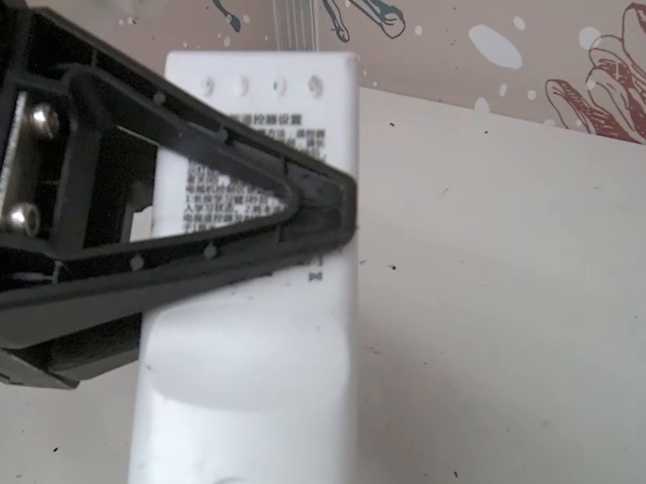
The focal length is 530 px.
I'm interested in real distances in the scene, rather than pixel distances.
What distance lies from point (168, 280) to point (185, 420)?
27mm

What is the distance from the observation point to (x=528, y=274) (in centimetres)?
40.8

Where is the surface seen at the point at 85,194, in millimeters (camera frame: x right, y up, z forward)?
(-52, 10, 112)

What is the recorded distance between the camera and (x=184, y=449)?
0.326ft

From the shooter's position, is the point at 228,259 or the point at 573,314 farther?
the point at 573,314

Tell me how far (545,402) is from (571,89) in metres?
0.376

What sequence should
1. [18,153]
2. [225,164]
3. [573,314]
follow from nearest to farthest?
[18,153] < [225,164] < [573,314]

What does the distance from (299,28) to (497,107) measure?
0.288 meters

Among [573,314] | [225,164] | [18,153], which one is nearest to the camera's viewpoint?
[18,153]

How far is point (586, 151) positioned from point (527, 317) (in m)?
0.228

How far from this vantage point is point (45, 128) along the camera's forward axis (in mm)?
103

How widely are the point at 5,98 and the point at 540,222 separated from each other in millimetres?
424

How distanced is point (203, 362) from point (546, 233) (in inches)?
15.31

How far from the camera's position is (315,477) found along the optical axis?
0.101 metres

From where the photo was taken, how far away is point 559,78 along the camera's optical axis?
604 millimetres

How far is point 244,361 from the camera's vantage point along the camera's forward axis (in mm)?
108

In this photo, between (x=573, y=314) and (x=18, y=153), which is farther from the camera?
(x=573, y=314)

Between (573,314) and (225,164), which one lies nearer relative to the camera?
(225,164)

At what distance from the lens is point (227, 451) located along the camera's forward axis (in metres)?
0.100

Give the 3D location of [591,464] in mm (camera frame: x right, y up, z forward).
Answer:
(134, -109, 285)

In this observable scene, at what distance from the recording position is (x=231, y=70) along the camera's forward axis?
0.432 ft

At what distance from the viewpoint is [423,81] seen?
70.3 centimetres

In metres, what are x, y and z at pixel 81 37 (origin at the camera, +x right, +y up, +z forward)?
(-0.051, 0.040, 0.111)
